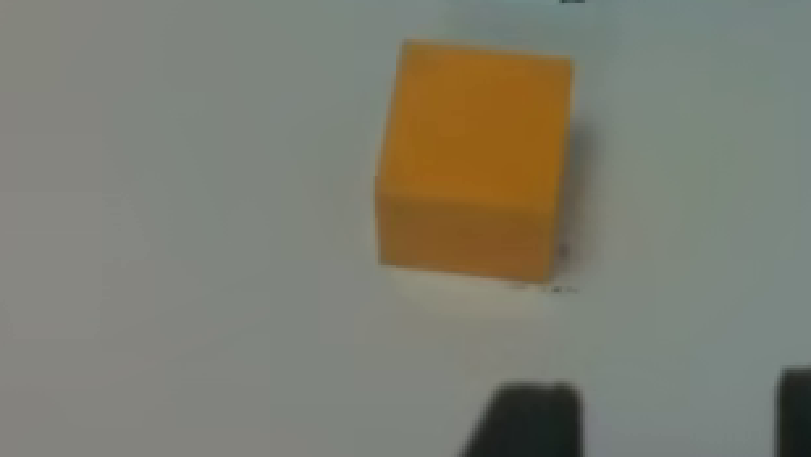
need width of the orange block at <481, 116> 40 mm
At what distance from the camera does the orange block at <481, 116> appear? 356 mm
